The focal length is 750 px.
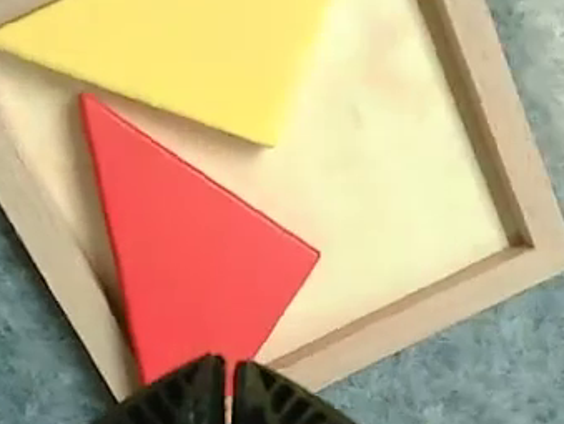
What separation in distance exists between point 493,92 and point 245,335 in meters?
0.084

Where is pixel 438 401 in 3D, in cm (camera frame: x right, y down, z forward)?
(4.3, 5.3, 20.6)

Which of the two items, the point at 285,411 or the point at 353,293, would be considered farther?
the point at 353,293

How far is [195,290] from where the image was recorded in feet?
0.587

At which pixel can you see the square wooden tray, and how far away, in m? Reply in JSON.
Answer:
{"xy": [491, 87], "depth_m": 0.181}

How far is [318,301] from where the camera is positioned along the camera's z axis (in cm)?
19.3

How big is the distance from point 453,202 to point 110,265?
88 millimetres

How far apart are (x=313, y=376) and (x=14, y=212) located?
0.083 m

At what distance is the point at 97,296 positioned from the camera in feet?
0.582

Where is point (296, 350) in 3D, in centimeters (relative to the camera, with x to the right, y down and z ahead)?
(0.4, 3.6, 19.4)

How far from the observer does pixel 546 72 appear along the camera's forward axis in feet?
0.632

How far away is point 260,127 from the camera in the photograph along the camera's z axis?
0.569ft

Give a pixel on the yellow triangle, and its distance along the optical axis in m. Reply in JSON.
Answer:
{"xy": [210, 22], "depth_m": 0.167}

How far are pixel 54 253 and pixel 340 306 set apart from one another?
0.238ft

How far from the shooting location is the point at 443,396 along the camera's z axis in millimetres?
206

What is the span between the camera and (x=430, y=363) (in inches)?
8.03

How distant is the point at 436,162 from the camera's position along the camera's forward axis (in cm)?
19.0

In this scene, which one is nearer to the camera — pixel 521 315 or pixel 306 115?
pixel 306 115

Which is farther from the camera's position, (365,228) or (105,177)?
(365,228)

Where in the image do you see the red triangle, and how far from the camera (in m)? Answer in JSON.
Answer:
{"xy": [187, 255], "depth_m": 0.177}
